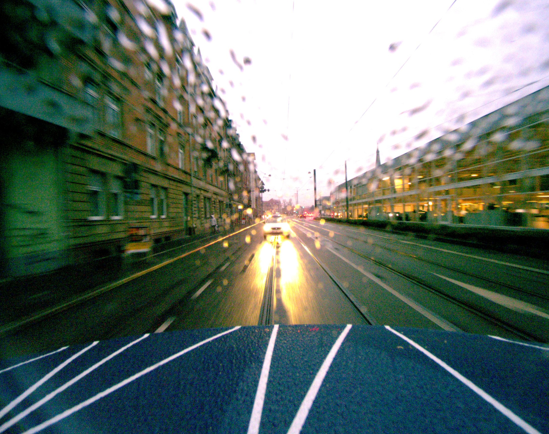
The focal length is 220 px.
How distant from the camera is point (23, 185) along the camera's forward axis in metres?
5.99

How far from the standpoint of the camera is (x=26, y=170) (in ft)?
19.9

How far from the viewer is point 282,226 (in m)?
14.3

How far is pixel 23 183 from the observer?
5.99 meters

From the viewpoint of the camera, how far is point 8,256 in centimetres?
564

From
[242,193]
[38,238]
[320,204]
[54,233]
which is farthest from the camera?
[320,204]

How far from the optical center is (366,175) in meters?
31.0

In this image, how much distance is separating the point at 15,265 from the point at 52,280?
0.86 meters

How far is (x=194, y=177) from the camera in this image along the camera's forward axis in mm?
18101

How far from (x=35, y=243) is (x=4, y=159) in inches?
91.1

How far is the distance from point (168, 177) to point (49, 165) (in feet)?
22.9

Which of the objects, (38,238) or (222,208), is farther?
(222,208)

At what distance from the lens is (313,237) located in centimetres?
1480

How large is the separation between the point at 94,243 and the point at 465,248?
14703 millimetres

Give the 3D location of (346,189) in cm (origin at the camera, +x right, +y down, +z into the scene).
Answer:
(1306, -490, 3868)

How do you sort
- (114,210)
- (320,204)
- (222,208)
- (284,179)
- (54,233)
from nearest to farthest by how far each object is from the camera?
(54,233)
(114,210)
(284,179)
(222,208)
(320,204)

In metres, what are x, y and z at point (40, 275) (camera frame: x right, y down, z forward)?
(-6.76, 1.68, 6.33)

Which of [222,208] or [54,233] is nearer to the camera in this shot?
[54,233]

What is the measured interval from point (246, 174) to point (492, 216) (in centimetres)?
4149

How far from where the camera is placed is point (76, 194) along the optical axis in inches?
296

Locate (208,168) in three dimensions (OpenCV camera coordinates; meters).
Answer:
(-6.59, -4.91, 21.80)

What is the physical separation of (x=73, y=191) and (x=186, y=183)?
9.02 metres

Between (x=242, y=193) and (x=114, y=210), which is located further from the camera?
(x=242, y=193)
